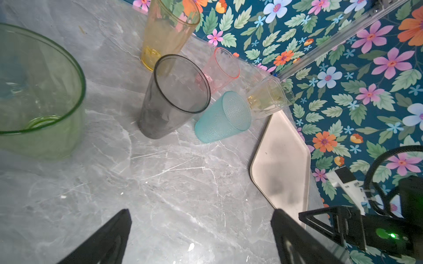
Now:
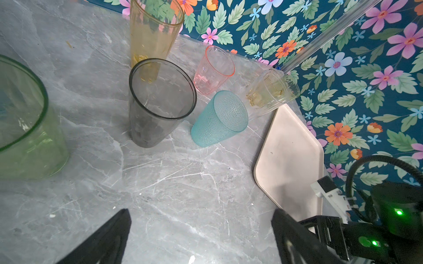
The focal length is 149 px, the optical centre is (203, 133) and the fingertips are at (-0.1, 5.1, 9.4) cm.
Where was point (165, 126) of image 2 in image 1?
[179, 119]
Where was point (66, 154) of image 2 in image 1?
[81, 138]
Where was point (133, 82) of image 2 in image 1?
[157, 73]
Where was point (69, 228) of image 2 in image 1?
[79, 209]
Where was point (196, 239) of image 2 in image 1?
[195, 228]
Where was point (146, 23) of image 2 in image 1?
[163, 19]
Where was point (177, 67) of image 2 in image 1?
[194, 65]
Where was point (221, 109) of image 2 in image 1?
[228, 108]
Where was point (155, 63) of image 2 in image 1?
[175, 59]
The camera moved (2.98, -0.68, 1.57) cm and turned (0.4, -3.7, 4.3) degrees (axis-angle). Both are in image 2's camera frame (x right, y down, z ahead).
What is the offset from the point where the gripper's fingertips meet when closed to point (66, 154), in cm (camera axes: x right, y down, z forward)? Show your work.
Same point in image 1: (81, 138)
Lens distortion: small
Without the rotation = (81, 138) rotated by (-0.4, 3.7, -4.3) degrees = (97, 147)
Shift in x = 97 − 66 = 31 px
Pixels from centre = 97 − 203 = -106 px
Depth = (focal length × move right − pixels from centre × move ahead) / shift = (149 × 2.98 − (-106) × 1.57) / 31 = (444.02 − (-166.42)) / 31 = 610.44 / 31 = 19.7 cm
Right of the camera ≈ -18.2 cm
Down from the camera ≈ 2.6 cm
From the fingertips = (right, down, depth) − fingertips = (-18.2, 2.6, 19.7) − (-0.1, 5.1, 9.4) = (-18.1, -2.5, 10.3) cm
Between the fingers? no
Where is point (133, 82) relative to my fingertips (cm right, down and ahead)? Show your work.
Same point in image 1: (157, 73)
Lens distortion: small
Without the rotation = (157, 73) rotated by (-0.4, 3.7, -4.3) degrees = (163, 78)
Shift in x = 163 − 133 = 30 px
Pixels from centre = 163 − 203 = -40 px
Depth = (focal length × move right − pixels from centre × move ahead) / shift = (149 × 2.98 − (-40) × 1.57) / 30 = (444.02 − (-62.8)) / 30 = 506.82 / 30 = 16.9 cm
Right of the camera ≈ -7.9 cm
Down from the camera ≈ -5.4 cm
From the fingertips = (right, down, depth) − fingertips = (-7.9, -5.4, 16.9) − (-0.1, 5.1, 9.4) = (-7.8, -10.5, 7.5) cm
Between the fingers? no
